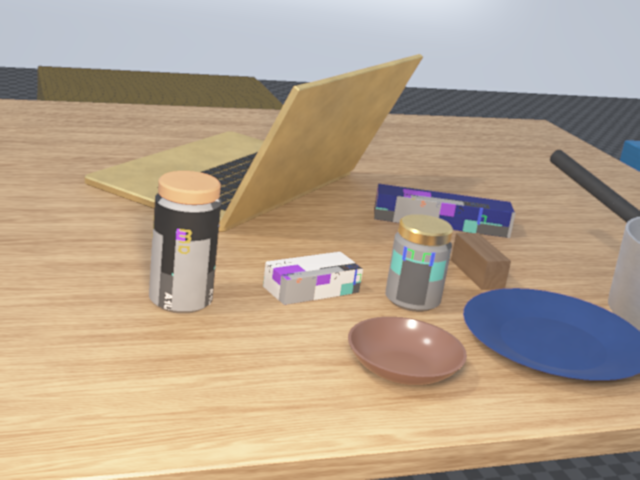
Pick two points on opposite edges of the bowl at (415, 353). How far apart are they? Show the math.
Real size ≈ 11.1 cm
Endpoints: (348, 336), (462, 365)
Size in the image = √((462 − 348)² + (365 − 336)²) = 118 px
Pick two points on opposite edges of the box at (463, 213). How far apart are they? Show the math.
Real size ≈ 18.9 cm
Endpoints: (375, 201), (513, 220)
Size in the image = √((513 − 375)² + (220 − 201)²) = 139 px
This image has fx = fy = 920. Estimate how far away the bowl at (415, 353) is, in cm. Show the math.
Depth = focal length × real size / size in the image = 920 × 11.1 / 118 = 86.5 cm
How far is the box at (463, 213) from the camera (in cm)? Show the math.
Depth = focal length × real size / size in the image = 920 × 18.9 / 139 = 125.1 cm
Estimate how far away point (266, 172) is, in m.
1.125
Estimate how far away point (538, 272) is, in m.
1.156
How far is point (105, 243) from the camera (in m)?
1.072
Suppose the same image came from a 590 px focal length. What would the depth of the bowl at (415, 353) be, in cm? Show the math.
Depth = focal length × real size / size in the image = 590 × 11.1 / 118 = 55.5 cm
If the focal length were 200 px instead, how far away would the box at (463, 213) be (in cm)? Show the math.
Depth = focal length × real size / size in the image = 200 × 18.9 / 139 = 27.2 cm
